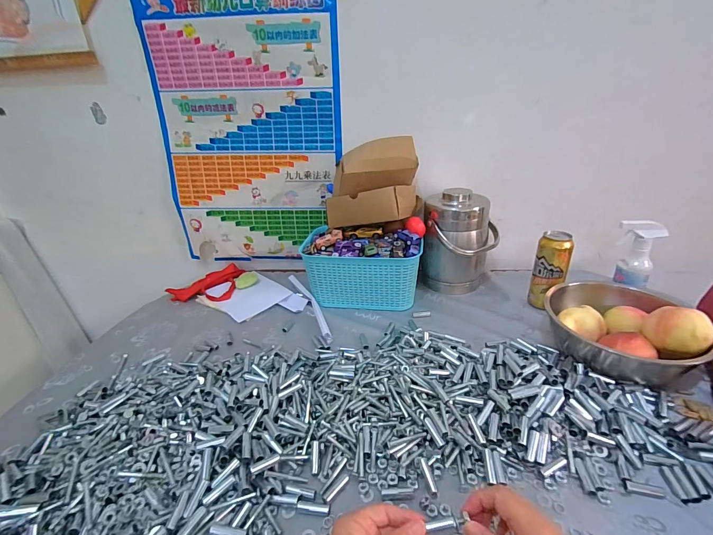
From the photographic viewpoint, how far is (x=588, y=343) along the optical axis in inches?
21.51

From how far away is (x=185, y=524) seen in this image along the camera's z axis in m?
0.379

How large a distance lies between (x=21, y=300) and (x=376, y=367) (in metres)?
1.234

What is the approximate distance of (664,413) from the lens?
0.496 m

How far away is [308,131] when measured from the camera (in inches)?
33.32

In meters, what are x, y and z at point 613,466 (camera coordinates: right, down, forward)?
(0.327, 0.254, 0.431)

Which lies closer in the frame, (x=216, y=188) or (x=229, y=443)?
(x=229, y=443)

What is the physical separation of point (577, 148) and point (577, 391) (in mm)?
635

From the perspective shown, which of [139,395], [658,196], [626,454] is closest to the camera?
[626,454]

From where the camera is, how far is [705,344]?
0.499 m

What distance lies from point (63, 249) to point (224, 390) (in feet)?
3.087

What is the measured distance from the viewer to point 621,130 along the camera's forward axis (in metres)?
0.825

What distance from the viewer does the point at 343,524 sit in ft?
1.030

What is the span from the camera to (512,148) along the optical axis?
2.763 feet

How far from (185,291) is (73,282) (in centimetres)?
54.7

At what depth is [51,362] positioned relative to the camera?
3.777 feet

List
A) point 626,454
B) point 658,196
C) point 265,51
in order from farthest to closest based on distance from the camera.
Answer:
1. point 658,196
2. point 265,51
3. point 626,454

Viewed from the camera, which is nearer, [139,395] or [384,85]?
[139,395]

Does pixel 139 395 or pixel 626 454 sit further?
pixel 139 395

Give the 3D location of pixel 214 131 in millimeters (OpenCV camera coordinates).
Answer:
(-364, -348, 867)

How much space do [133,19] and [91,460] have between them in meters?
0.921

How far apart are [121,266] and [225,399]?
0.828 meters

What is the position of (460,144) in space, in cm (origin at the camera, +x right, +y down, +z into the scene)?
(26.0, -30.6, 84.2)
